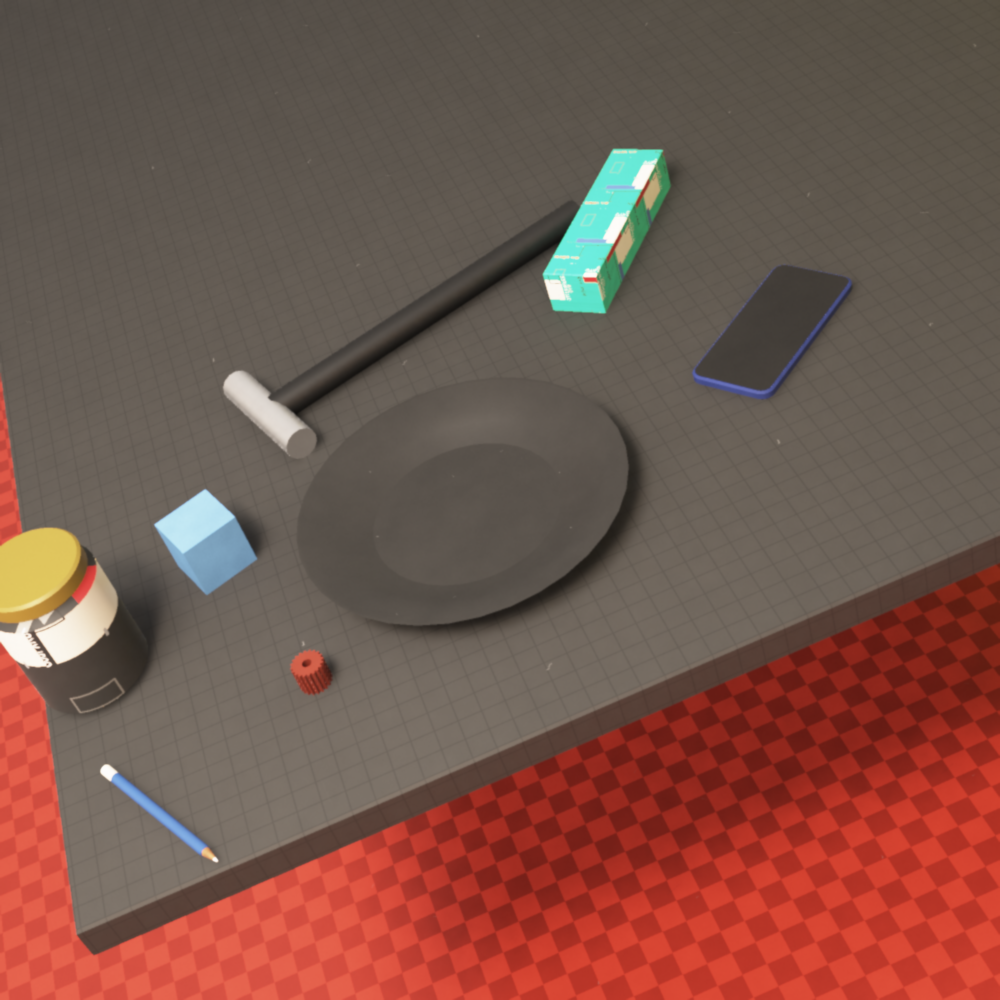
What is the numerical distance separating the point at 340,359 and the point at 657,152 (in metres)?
0.328

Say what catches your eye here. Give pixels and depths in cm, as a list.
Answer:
- hammer (387,336): 131.5 cm
- block (206,541): 116.0 cm

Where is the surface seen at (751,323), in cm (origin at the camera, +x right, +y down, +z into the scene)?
(19.3, -13.5, 122.9)

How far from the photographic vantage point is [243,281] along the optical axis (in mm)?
1465

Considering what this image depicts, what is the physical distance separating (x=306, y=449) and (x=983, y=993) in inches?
33.73

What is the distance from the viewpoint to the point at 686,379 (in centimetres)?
121.5

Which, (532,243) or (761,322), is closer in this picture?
(761,322)

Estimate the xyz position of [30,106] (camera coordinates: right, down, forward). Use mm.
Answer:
(-536, -449, 1833)

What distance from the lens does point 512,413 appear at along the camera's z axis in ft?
4.001

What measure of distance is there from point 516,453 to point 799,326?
235mm

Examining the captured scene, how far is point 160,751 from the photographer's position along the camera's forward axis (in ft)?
3.561

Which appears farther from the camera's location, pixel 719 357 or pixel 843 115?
pixel 843 115

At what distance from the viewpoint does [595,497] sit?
1.130 metres

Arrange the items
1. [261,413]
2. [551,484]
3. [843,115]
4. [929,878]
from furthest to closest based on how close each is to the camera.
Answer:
[929,878], [843,115], [261,413], [551,484]

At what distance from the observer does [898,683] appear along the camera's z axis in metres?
1.830

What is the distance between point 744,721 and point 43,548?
98.8 cm

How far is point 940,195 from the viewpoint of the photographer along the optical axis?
129.4cm

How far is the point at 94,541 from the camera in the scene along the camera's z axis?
1.259 meters
